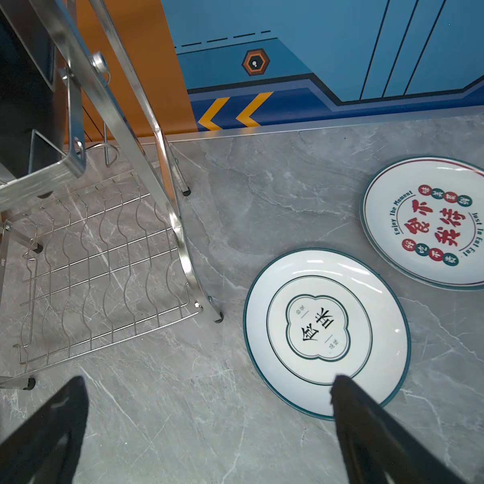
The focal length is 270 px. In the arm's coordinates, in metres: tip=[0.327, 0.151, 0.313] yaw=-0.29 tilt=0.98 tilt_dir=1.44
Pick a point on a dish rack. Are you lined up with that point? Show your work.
Dish rack: pixel (98, 264)
Where the gripper would land if lowered vertically: (259, 390)
Offset right in the image ≈ -0.268 m
Offset up in the image ≈ 0.189 m
Image right, in the arm's axes = (cos(yaw), sin(yaw)) = (cos(-0.29), sin(-0.29)) = (0.958, -0.286)
Image up, in the arm's axes = (-sin(yaw), cos(yaw)) = (0.286, 0.958)
Move = offset right · image right + offset up · image up = -0.268 · (0.958, -0.286) + 0.189 · (0.286, 0.958) = (-0.203, 0.258) m
New position = tip + move = (0.327, 0.151) + (-0.203, 0.258) = (0.124, 0.409) m
Length of the move = √((-0.203)² + 0.258²) = 0.328 m
Lined up (within 0.02 m)? 0.328 ≥ 0.02, so no
